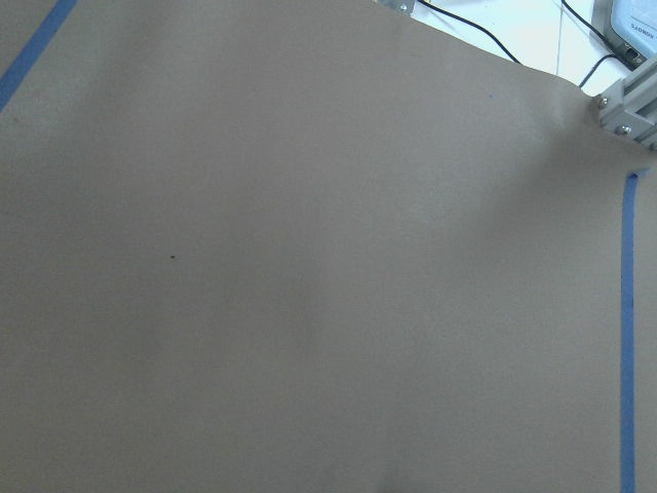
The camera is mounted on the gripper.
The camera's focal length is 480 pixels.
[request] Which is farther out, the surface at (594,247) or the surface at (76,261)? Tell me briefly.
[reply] Farther: the surface at (594,247)
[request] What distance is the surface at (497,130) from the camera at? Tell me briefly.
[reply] That's 34.1 cm.
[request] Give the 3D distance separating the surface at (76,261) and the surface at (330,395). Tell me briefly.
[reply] ~14.4 cm
